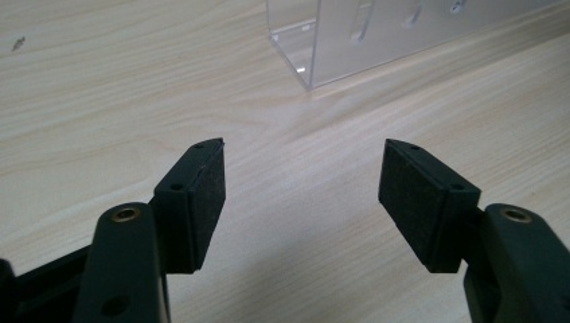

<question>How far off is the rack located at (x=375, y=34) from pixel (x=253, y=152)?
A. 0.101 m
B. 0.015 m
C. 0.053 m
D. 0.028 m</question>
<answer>A</answer>
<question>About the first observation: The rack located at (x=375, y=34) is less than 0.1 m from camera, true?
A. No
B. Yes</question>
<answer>A</answer>
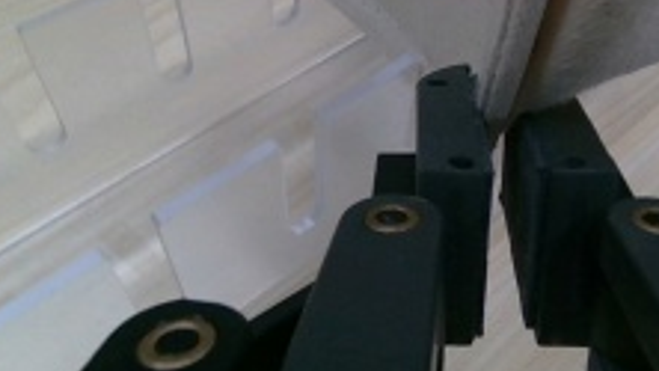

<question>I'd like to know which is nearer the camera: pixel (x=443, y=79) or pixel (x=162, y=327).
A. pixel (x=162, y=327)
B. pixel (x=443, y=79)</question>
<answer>A</answer>
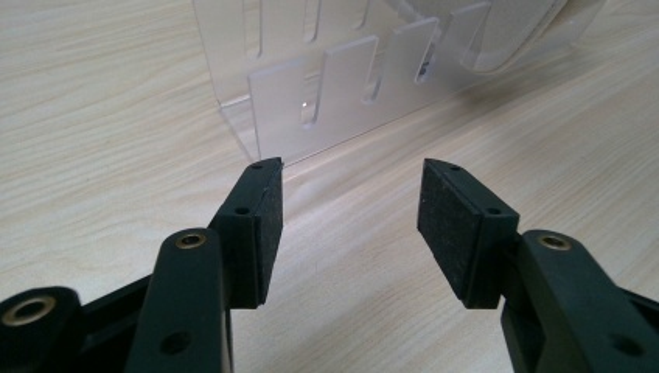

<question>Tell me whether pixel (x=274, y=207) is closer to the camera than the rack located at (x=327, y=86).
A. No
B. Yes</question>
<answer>B</answer>
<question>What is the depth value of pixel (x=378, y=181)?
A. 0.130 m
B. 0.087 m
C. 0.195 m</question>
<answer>C</answer>
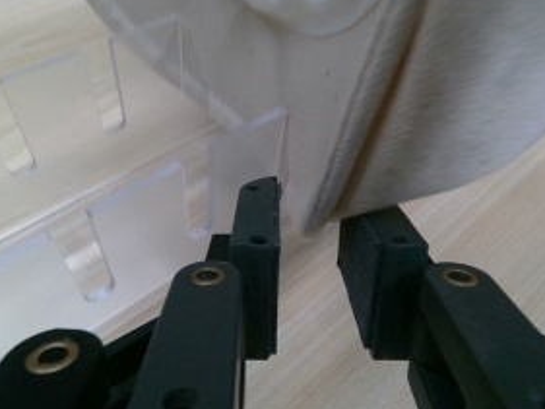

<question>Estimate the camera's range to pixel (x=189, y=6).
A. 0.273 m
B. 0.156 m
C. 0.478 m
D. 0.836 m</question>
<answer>B</answer>
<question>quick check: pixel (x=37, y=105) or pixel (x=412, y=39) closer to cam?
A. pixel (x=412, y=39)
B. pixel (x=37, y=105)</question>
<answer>A</answer>
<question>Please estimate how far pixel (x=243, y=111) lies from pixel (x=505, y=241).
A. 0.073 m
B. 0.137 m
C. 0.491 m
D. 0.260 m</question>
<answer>B</answer>
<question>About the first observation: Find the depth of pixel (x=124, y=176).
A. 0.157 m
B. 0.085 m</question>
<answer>A</answer>
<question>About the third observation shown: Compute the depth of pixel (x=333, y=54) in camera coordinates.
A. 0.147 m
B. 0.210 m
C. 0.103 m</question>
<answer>A</answer>
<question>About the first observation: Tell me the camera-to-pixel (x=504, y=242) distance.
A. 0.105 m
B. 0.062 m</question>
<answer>B</answer>
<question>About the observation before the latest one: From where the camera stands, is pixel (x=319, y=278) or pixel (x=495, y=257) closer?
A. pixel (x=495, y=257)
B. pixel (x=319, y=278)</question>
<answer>A</answer>
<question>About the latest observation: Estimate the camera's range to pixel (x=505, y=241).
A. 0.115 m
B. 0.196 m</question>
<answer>B</answer>
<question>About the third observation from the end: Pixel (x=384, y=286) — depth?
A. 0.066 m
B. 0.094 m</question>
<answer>A</answer>
